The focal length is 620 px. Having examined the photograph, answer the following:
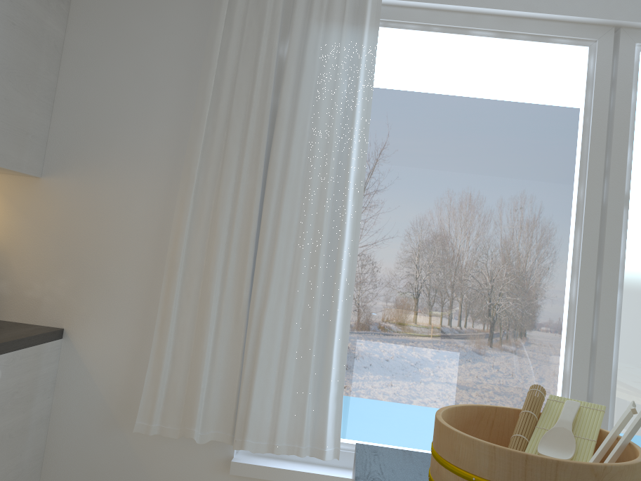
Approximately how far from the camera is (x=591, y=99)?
2.55m

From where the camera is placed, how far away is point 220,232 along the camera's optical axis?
2.45m

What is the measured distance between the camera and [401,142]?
8.54 ft

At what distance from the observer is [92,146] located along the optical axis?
259 cm

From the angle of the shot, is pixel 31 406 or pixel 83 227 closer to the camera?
pixel 31 406

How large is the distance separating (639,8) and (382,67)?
1.07 metres

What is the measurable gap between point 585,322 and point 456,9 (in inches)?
54.7

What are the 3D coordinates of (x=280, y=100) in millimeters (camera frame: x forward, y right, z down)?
(2453, -160, -559)

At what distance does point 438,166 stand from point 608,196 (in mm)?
692

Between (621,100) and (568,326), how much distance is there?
951mm

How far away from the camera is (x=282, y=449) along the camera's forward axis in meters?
2.38

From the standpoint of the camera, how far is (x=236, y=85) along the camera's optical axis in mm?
2494

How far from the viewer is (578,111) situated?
2.56m

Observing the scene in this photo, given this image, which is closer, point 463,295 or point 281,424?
point 281,424

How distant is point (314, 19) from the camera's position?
248 cm

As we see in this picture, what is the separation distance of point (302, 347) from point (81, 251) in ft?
3.29

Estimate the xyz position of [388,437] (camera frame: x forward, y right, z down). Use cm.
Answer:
(257, 27, 79)

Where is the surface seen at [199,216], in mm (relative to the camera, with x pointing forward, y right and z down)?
(2489, -483, -96)

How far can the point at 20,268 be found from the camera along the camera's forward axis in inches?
102

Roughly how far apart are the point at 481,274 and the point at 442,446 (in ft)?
4.90
